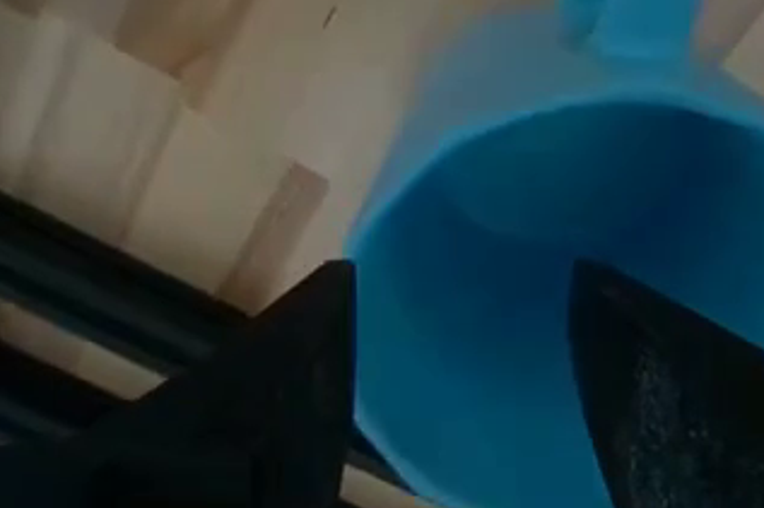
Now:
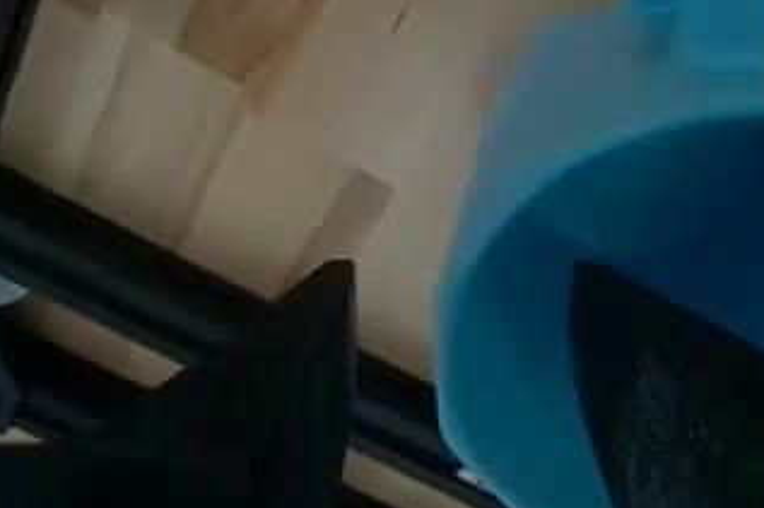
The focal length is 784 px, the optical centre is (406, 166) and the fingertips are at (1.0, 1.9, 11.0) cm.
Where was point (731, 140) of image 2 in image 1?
[622, 126]
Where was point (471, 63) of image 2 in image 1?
[399, 61]
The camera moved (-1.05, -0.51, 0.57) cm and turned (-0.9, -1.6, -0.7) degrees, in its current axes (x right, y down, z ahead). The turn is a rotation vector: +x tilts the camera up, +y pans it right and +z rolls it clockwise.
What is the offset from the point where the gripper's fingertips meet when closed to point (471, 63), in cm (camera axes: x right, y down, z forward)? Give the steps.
Match in image 1: (399, 61)
Lens distortion: small
Without the rotation = (399, 61) rotated by (0.9, 1.6, 0.7) degrees = (422, 48)
Parallax in x = 422 - 471 = -49 px
Pixels from centre = 422 - 406 = 16 px
Depth = (focal length * move right - pixels from centre * move ahead) / parallax = (784 * (-1.05) - 16 * 0.57) / (-49) = (-823.2 - 9.12) / (-49) = -832.32 / (-49) = 17.0 cm
Right of the camera = (x - centre x) * depth / focal length = (471 - 406) * 17.0 / 784 = 1.4 cm
Down from the camera = (y - centre y) * depth / focal length = (63 - 166) * 17.0 / 784 = -2.2 cm
From the fingertips = (right, down, depth) - fingertips = (1.4, -2.2, 17.0) - (1.0, 1.9, 11.0) = (0.4, -4.1, 6.0) cm
If I closed now, would that point be between the fingertips? no
